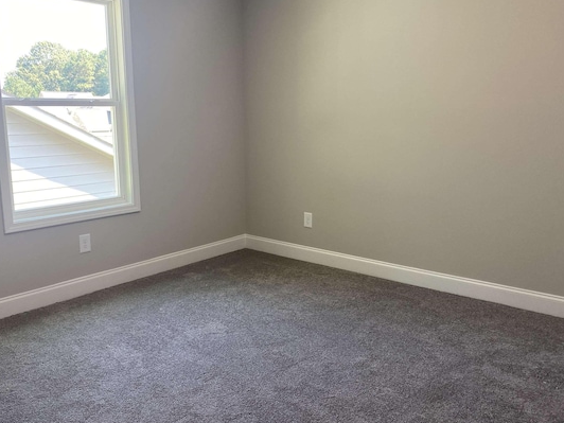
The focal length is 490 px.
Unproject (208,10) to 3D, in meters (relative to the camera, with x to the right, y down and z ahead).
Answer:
(-0.61, -1.67, 4.05)

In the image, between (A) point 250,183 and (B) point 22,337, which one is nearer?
(B) point 22,337

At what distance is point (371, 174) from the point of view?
12.3 ft

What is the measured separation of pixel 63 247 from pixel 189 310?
98cm

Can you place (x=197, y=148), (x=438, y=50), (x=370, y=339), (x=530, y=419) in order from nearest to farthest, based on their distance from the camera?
(x=530, y=419) < (x=370, y=339) < (x=438, y=50) < (x=197, y=148)

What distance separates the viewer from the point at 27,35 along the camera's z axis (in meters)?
3.05

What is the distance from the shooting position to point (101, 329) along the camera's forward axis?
2.90m

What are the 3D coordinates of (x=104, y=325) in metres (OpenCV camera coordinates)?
(-1.07, 0.69, 2.94)

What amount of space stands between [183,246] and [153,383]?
1907 mm

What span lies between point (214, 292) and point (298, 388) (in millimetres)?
1387

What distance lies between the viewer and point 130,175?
368 centimetres

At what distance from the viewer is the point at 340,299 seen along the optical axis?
3.35m

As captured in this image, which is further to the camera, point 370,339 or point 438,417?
point 370,339

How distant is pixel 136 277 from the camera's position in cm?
377

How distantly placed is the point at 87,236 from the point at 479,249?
2.70 metres

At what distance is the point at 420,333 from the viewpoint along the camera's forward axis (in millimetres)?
2823

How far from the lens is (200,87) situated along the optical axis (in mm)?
4087

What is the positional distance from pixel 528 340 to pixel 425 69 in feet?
6.00

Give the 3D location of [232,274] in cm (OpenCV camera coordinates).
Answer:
(-39, 50, 389)

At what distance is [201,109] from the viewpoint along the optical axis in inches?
162

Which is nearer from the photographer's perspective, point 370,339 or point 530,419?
point 530,419

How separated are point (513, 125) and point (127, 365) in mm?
2642

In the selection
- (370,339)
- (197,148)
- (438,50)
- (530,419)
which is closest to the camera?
(530,419)
